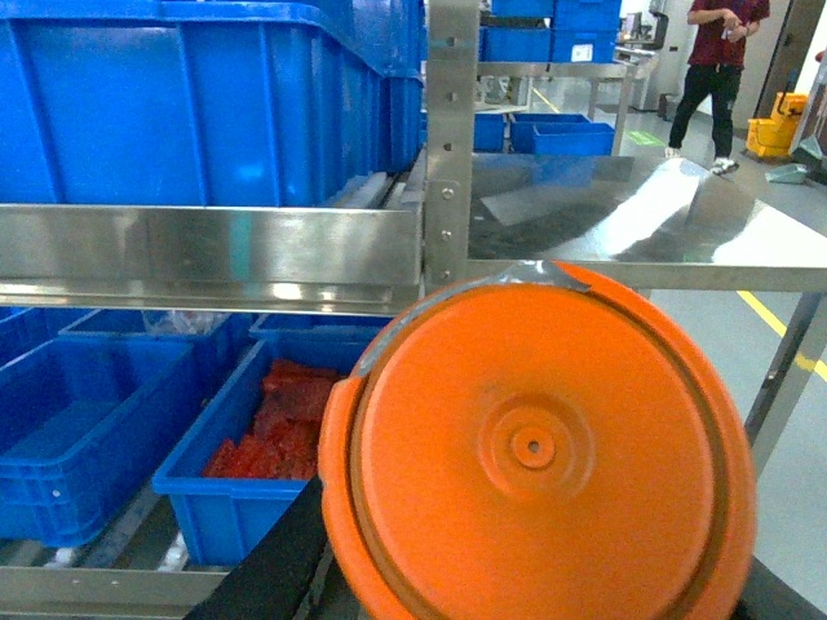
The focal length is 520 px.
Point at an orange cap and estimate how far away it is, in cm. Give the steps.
Location: (538, 459)
Edge pixels: (322, 443), (746, 443)
Apparent size = 746 - 322 = 424 px
Physical size ≈ 5.3 cm
Distance = focal length * physical size / apparent size = 520 * 5.3 / 424 = 6.5 cm
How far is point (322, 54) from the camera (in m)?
0.45
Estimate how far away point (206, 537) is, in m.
0.76
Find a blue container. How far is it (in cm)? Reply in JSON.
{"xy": [93, 410], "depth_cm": 112.2}
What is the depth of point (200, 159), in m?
0.43
